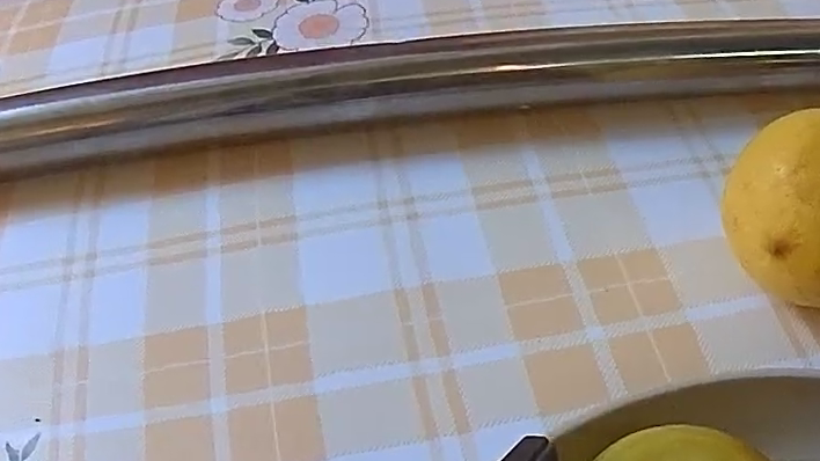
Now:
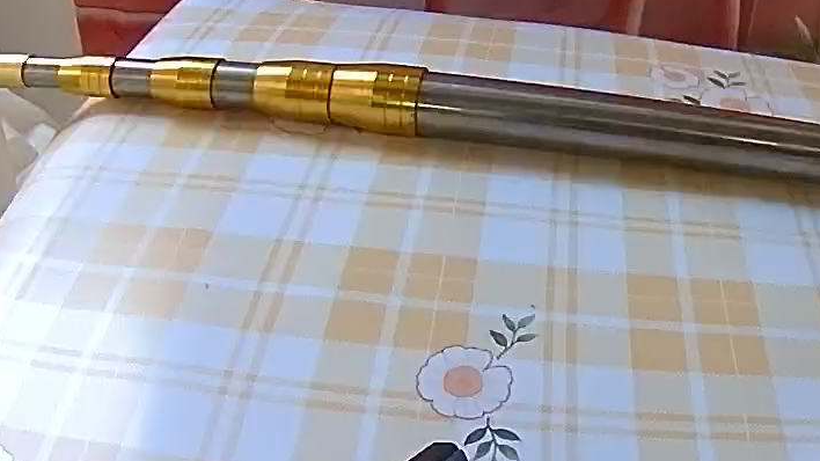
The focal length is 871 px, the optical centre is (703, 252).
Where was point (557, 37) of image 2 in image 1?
out of view
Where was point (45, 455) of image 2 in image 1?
out of view
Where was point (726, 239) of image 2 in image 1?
[276, 242]
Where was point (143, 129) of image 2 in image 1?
out of view
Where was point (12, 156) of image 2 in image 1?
out of view
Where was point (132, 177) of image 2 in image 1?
out of view
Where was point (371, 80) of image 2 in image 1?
out of view
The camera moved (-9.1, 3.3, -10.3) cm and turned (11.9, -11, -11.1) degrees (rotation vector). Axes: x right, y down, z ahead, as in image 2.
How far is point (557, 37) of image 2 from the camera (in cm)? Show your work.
In image 1: out of view, so can't triangulate
Depth ≈ 47.4 cm
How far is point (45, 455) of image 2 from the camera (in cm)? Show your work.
In image 1: out of view, so can't triangulate
Depth ≈ 20.4 cm
